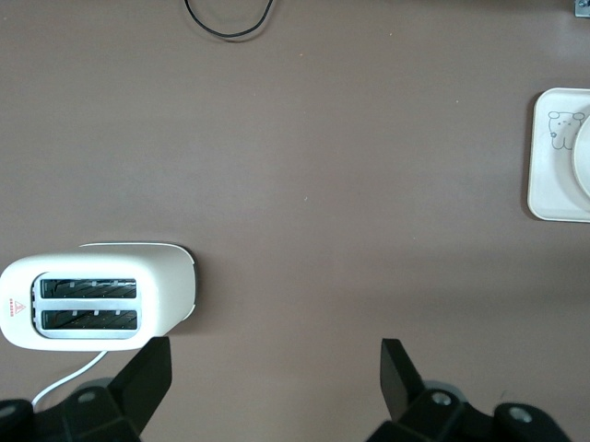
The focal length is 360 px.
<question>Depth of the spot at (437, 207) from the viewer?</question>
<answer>60.7cm</answer>
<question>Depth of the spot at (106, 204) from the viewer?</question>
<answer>61.5cm</answer>
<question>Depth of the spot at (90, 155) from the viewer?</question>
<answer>61.4cm</answer>
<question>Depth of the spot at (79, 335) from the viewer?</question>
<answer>47.3cm</answer>
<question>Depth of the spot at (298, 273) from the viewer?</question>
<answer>61.2cm</answer>
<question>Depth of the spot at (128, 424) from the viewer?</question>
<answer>9.0cm</answer>
